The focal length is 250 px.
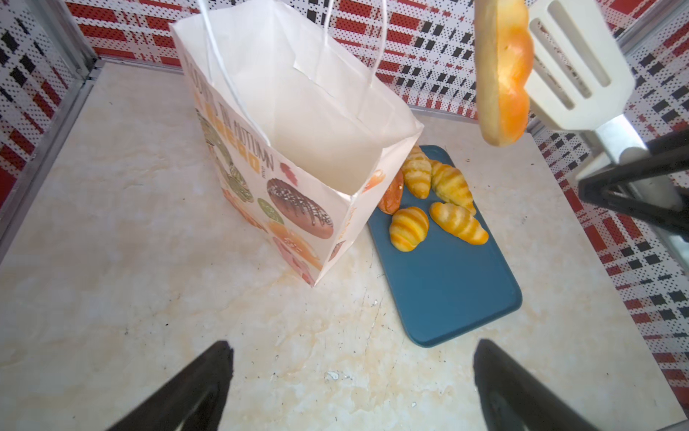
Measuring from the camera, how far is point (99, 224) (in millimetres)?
374

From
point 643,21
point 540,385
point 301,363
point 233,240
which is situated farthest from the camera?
point 643,21

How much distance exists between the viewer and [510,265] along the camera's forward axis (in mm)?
520

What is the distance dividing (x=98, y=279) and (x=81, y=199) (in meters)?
0.126

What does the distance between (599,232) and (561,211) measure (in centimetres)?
12.9

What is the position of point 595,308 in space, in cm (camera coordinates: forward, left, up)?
(52.4, -54.6, -18.8)

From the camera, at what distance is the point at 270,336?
36.2cm

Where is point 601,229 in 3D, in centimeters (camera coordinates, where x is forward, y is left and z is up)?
(64.6, -69.2, -3.5)

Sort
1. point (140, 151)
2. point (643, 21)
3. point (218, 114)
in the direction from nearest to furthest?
point (218, 114) < point (140, 151) < point (643, 21)

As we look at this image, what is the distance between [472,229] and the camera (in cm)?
49.0

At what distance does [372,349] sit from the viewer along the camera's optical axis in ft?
1.263

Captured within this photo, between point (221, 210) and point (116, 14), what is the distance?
0.408 metres

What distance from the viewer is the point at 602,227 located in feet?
2.113

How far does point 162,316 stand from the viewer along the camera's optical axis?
13.51 inches

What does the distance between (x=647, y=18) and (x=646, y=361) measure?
71.4 cm

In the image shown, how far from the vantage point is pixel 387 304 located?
42.1cm

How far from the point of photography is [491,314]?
45.5cm

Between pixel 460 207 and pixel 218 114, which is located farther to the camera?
pixel 460 207

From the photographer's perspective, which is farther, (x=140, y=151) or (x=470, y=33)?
(x=470, y=33)

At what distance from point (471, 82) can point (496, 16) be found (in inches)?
26.36

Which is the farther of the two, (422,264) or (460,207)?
(460,207)

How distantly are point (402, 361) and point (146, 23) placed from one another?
741mm

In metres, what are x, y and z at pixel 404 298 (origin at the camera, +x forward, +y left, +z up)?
(0.429, -0.104, -0.133)
